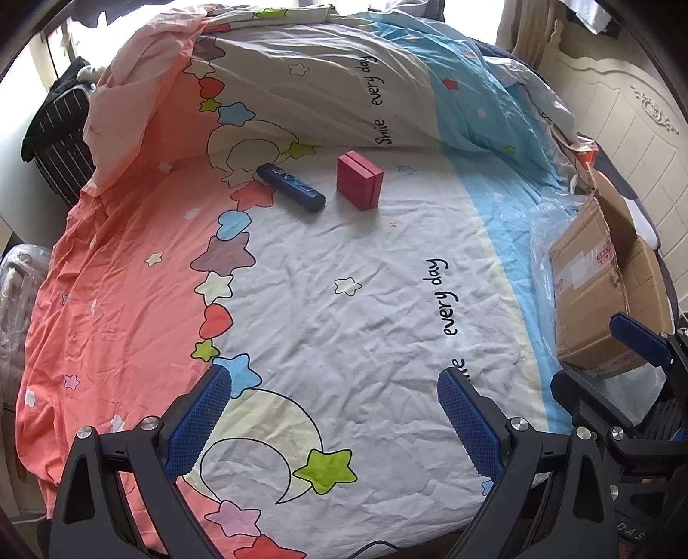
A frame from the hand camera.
the dark blue bottle near (291, 188) distance from lens - 15.1 inches
the point at (490, 353) camera depth - 11.7 inches
range the point at (530, 409) to the red box near (359, 181) - 15.9 inches
the point at (547, 318) z distance from camera - 12.5 inches
farther from lens, the point at (392, 467) or the printed sheet near (344, 301) - the printed sheet near (344, 301)
farther from camera (the bunched duvet near (327, 86) vs the point at (150, 431)) - the bunched duvet near (327, 86)
depth reading for the red box near (359, 181) - 14.0 inches
